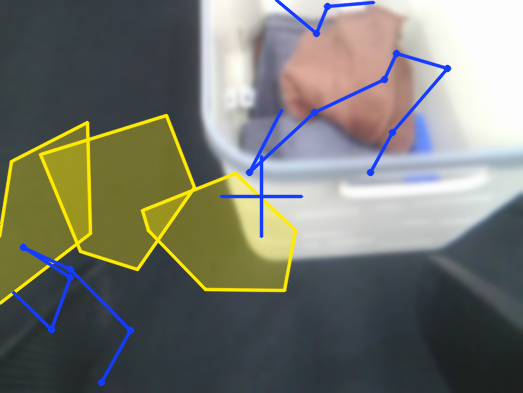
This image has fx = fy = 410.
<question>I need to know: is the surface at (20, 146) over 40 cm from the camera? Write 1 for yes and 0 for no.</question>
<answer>1</answer>
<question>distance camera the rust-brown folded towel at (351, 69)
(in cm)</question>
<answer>40.1 cm</answer>
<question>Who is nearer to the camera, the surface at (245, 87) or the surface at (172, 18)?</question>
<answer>The surface at (245, 87)</answer>
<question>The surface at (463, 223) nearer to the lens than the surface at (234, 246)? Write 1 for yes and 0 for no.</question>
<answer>1</answer>
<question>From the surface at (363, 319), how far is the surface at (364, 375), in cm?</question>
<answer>4.9 cm</answer>
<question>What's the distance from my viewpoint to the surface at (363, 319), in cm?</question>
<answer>40.0 cm</answer>
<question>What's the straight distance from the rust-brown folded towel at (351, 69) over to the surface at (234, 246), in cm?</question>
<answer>21.5 cm</answer>
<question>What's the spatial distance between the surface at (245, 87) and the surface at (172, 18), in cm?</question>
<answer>18.8 cm</answer>
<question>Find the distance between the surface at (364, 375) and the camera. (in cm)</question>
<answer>37.5 cm</answer>
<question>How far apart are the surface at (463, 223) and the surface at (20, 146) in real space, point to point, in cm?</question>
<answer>47.4 cm</answer>
